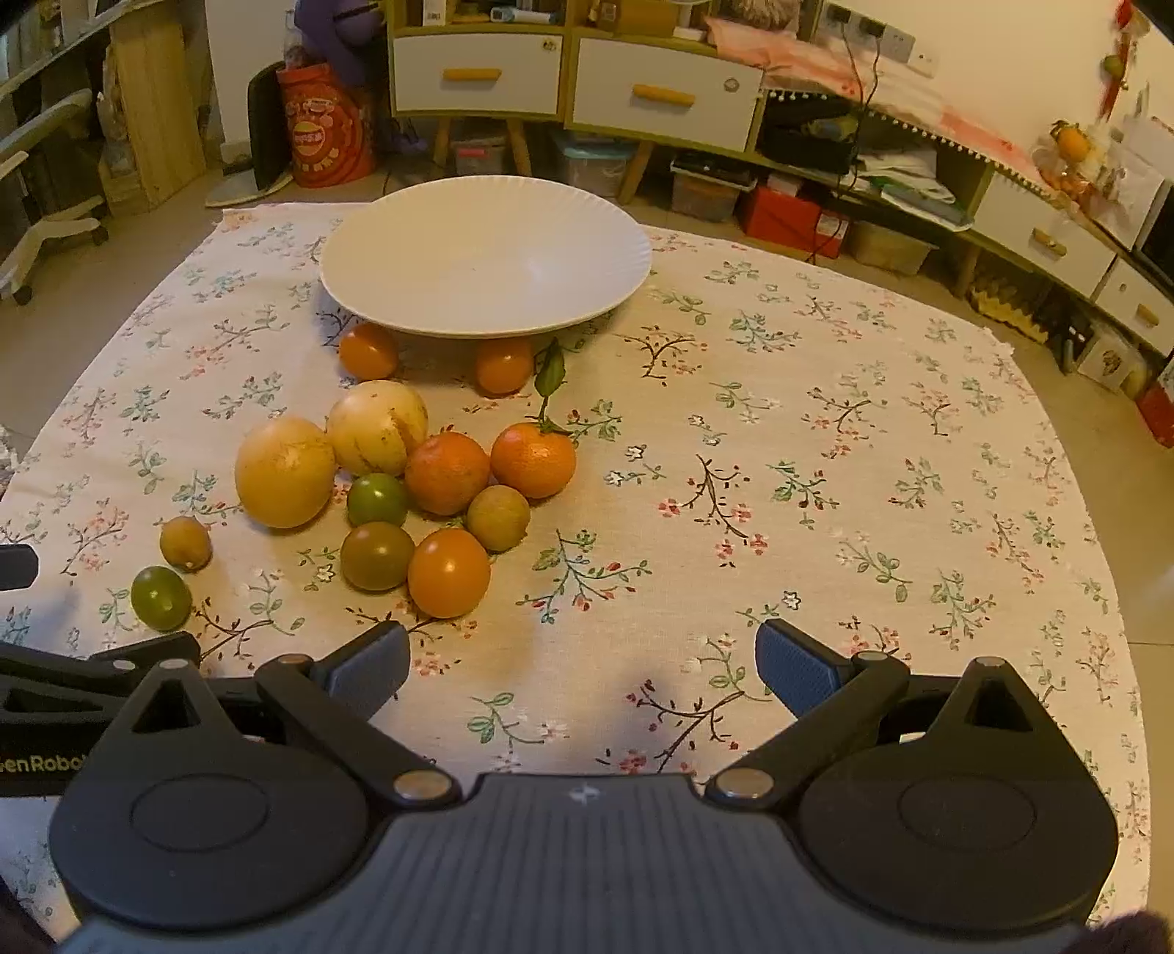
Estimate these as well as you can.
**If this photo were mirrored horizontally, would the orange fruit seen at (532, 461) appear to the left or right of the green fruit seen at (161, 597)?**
left

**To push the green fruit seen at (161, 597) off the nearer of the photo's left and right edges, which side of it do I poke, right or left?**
right

